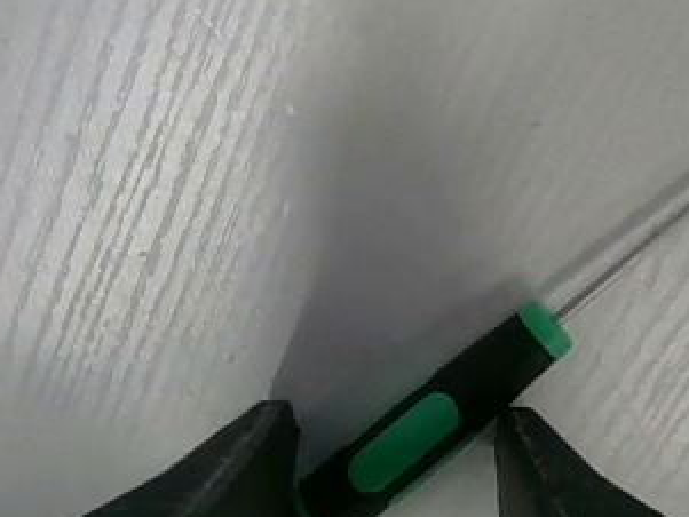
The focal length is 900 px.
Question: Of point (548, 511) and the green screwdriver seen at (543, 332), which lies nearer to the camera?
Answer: Point (548, 511)

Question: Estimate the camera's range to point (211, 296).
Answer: About 14.2 centimeters

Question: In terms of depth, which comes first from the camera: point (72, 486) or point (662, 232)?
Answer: Point (662, 232)

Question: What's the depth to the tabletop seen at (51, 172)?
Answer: About 13.7 centimeters

